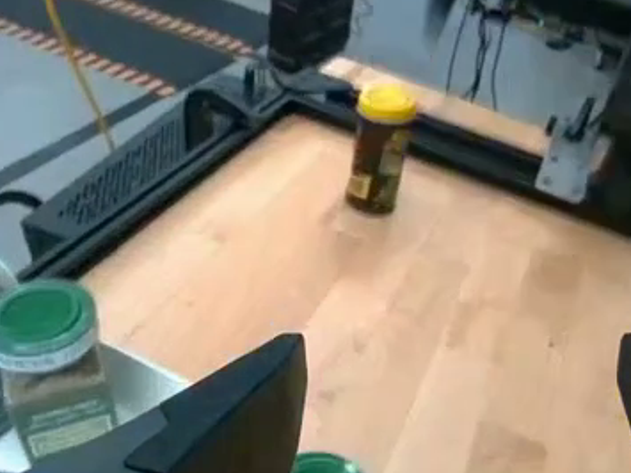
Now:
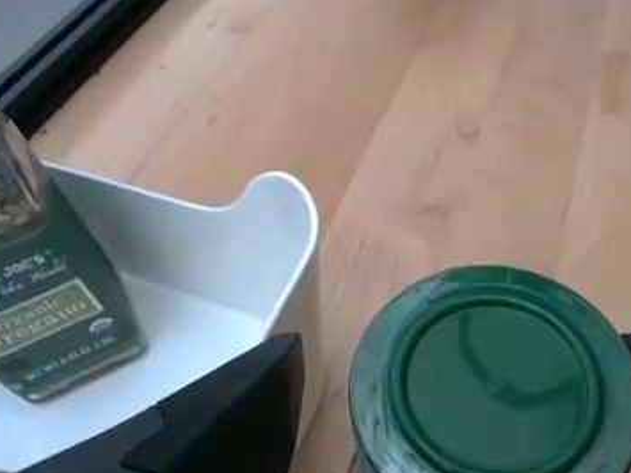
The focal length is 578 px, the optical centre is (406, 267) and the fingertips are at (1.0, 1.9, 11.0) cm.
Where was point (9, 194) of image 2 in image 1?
[93, 369]
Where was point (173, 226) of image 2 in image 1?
[161, 390]
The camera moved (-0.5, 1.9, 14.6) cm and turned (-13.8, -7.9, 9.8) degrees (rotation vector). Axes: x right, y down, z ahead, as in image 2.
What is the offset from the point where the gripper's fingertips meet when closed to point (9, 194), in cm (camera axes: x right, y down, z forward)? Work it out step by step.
In image 1: (93, 369)
Lens distortion: small
Without the rotation = (93, 369) rotated by (13.8, 7.9, -9.8) degrees = (203, 268)
Disparity in x = 203 - 9 = 194 px
Pixels from centre = 203 - 406 = -203 px
Depth = (focal length × move right - pixels from centre × move ahead) / disparity = (578 × (-0.5) - (-203) × 14.6) / 194 = (-289 - (-2963.8)) / 194 = 2674.8 / 194 = 13.8 cm
Right of the camera = (x - centre x) × depth / focal length = (9 - 406) × 13.8 / 578 = -9.5 cm
Down from the camera = (y - centre y) × depth / focal length = (194 - 267) × 13.8 / 578 = -1.7 cm
Offset = (right, down, depth) - fingertips = (-9.5, -1.7, 13.8) - (1.0, 1.9, 11.0) = (-10.5, -3.6, 2.8) cm
Between the fingers? no
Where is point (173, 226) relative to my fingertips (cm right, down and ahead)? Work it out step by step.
In image 1: (161, 390)
Lens distortion: small
Without the rotation = (161, 390) rotated by (13.8, 7.9, -9.8) degrees = (267, 278)
Disparity in x = 267 - 173 = 94 px
Pixels from centre = 267 - 406 = -139 px
Depth = (focal length × move right - pixels from centre × move ahead) / disparity = (578 × (-0.5) - (-139) × 14.6) / 94 = (-289 - (-2029.4)) / 94 = 1740.4 / 94 = 18.5 cm
Right of the camera = (x - centre x) × depth / focal length = (173 - 406) × 18.5 / 578 = -7.5 cm
Down from the camera = (y - centre y) × depth / focal length = (226 - 267) × 18.5 / 578 = -1.3 cm
Offset = (right, down, depth) - fingertips = (-7.5, -1.3, 18.5) - (1.0, 1.9, 11.0) = (-8.5, -3.2, 7.5) cm
Between the fingers? no
